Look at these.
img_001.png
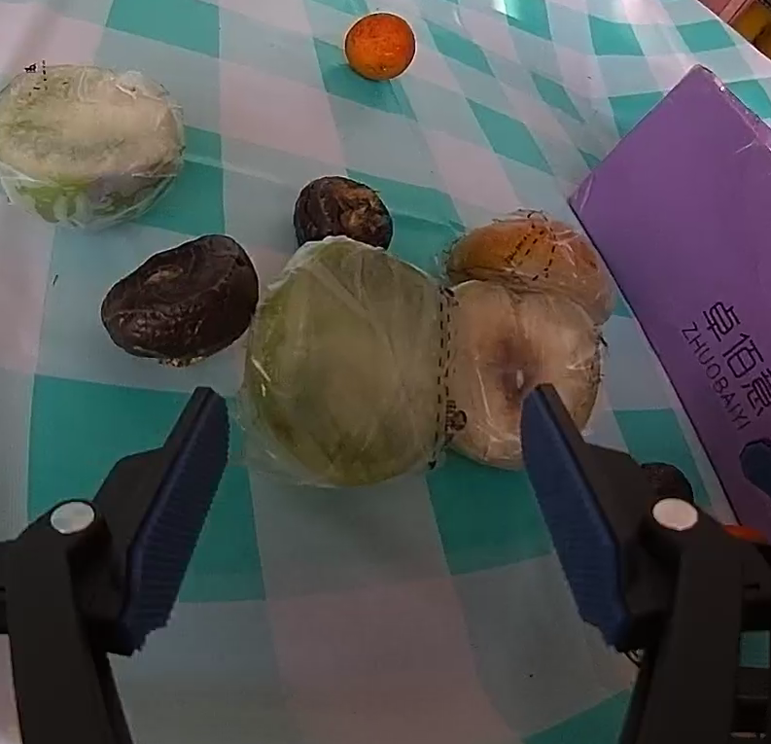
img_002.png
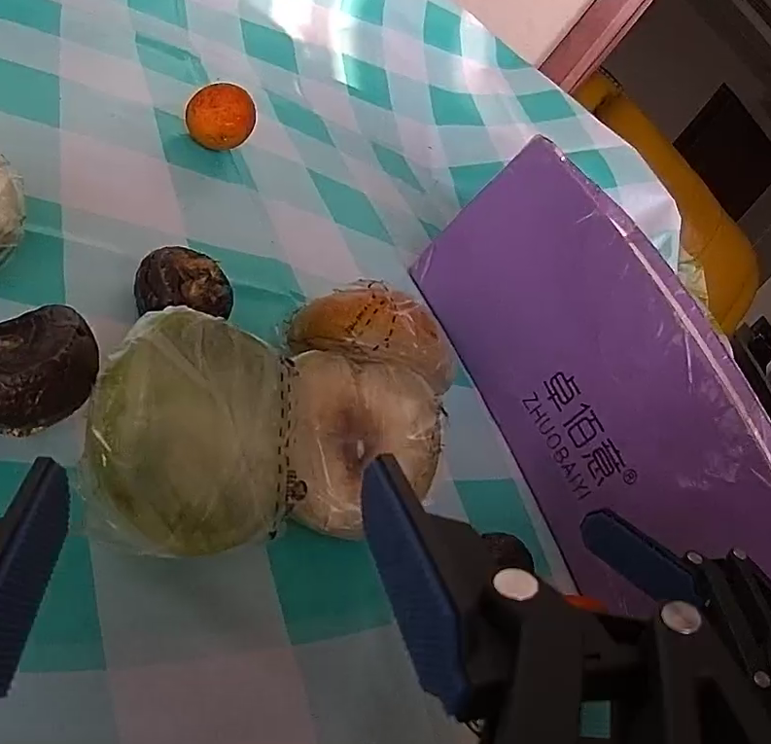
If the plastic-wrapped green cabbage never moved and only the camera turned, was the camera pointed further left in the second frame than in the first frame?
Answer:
no
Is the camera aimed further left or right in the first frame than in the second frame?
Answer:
left
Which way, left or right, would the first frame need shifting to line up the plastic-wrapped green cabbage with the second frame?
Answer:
left
